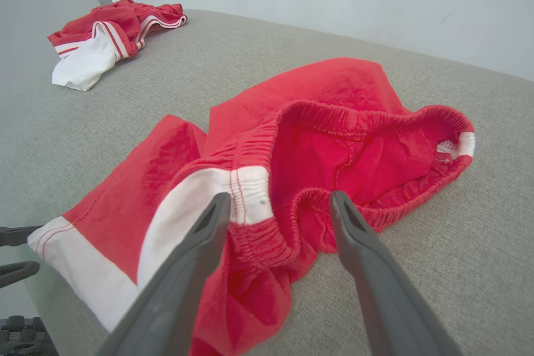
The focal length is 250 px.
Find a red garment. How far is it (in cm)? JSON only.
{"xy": [127, 18], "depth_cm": 36.2}
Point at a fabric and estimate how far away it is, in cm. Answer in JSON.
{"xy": [501, 248], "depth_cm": 15.1}
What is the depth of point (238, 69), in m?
0.30
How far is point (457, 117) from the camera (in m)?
0.16
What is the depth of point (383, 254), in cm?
7.6
